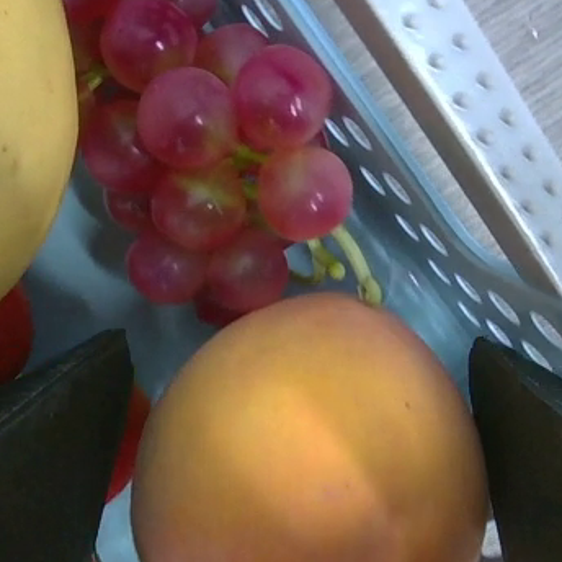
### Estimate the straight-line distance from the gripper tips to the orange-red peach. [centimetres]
5 cm.

